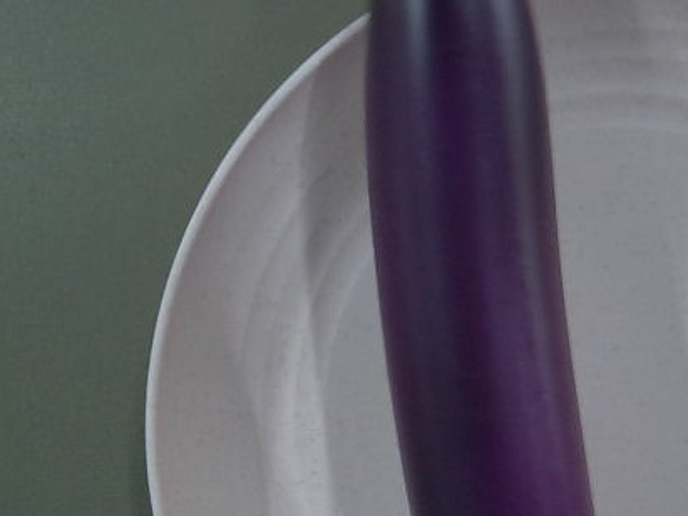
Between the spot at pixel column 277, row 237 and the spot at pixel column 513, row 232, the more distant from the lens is the spot at pixel column 277, row 237.
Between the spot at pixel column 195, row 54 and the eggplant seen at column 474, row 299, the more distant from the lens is the spot at pixel column 195, row 54.
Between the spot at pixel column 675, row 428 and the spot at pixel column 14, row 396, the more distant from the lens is the spot at pixel column 14, row 396.
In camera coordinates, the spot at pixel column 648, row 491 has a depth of 19.3 centimeters.
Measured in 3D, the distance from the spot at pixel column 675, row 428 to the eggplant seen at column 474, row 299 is 7.5 centimeters.
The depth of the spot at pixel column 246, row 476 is 20.2 centimeters.
